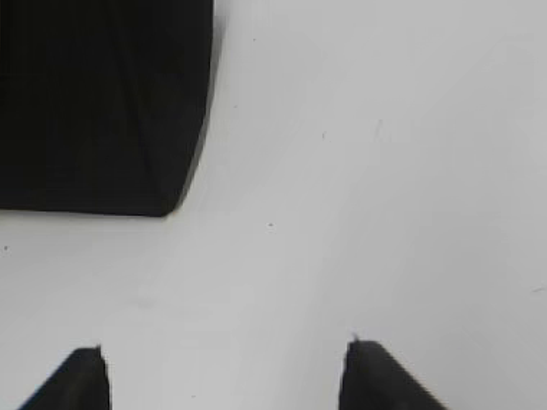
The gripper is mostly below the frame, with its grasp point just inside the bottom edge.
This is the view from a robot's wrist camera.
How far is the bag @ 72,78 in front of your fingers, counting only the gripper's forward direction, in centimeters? 23 cm
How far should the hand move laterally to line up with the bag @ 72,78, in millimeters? 67 mm left
